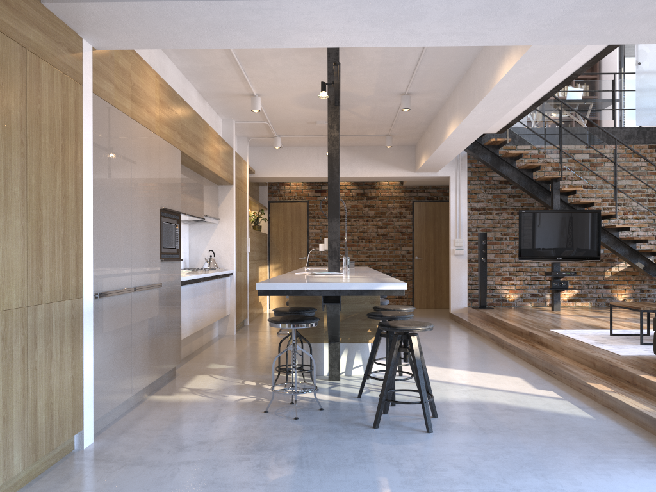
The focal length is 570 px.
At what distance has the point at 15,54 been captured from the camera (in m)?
2.47

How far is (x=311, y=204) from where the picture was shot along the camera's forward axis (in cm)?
1119

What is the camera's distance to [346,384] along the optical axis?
4644 millimetres

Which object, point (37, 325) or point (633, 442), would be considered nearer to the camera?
point (37, 325)

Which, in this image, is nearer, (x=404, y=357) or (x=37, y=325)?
(x=37, y=325)

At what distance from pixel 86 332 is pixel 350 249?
27.1ft

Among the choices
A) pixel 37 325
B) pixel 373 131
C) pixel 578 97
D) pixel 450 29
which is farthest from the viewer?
pixel 578 97

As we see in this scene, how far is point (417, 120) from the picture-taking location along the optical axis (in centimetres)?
765

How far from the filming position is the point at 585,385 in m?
4.25

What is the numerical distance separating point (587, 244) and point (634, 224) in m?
1.56

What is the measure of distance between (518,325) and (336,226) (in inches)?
129

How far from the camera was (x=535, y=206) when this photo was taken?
30.7ft

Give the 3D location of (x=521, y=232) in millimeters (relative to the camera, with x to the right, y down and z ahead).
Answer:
(2862, -334, 8418)

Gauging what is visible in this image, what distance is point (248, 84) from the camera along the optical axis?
19.7ft

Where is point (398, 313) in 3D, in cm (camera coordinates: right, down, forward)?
(52, 43, 416)

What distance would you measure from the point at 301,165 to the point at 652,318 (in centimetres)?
564

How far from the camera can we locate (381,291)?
309 centimetres

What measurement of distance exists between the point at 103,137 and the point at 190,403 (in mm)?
1922

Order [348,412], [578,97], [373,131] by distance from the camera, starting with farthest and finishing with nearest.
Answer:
1. [578,97]
2. [373,131]
3. [348,412]

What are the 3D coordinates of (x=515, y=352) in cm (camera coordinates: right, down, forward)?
(196, 102, 595)

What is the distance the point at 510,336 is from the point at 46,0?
5.73 meters

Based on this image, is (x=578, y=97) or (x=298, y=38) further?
(x=578, y=97)

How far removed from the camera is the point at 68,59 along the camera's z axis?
9.68 ft
